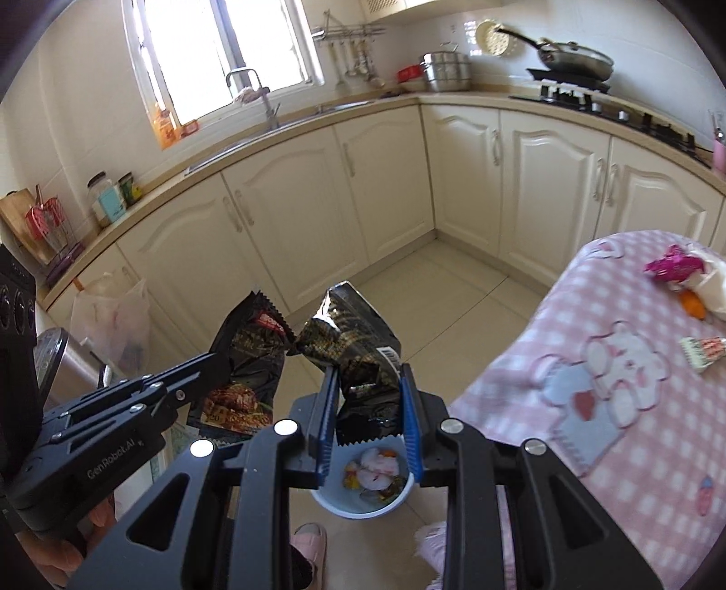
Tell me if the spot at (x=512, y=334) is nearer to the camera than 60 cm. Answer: No.
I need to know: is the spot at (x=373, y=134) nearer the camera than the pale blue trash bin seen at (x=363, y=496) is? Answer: No.
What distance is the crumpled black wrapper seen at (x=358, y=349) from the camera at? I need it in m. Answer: ~0.116 m.
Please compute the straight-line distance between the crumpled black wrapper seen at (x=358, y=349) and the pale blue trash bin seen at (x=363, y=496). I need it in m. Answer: ~0.742 m.
